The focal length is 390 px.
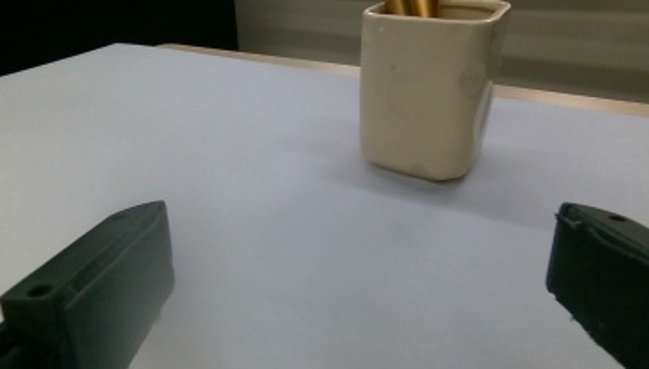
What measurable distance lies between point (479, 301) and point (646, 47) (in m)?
1.45

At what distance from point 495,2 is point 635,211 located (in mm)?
162

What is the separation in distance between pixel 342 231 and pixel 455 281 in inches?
2.78

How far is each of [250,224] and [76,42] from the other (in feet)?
3.74

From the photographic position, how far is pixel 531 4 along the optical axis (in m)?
1.28

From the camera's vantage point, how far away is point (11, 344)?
56mm

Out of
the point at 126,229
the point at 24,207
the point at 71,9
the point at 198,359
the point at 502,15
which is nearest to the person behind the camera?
the point at 126,229

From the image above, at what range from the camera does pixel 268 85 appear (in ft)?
1.52

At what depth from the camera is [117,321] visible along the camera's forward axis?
6.8 centimetres

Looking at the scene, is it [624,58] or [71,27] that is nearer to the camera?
[71,27]

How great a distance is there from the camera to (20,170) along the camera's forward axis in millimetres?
313

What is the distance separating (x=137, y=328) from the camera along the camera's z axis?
7.4cm

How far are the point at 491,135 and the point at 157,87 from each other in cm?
37.6

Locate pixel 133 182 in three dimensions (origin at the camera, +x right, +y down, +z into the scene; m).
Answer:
(-0.143, -0.001, 0.292)

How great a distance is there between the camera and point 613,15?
1199 mm

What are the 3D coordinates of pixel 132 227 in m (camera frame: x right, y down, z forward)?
(-0.038, 0.008, 0.076)

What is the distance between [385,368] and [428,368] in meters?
0.02

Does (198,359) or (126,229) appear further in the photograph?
(198,359)

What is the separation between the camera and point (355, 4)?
59.33 inches

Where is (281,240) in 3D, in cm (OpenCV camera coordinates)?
(-2.6, 3.3, 23.3)

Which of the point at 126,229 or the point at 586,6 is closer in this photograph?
the point at 126,229

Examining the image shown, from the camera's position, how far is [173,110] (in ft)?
1.33

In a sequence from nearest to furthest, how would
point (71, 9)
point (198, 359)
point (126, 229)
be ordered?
1. point (126, 229)
2. point (198, 359)
3. point (71, 9)
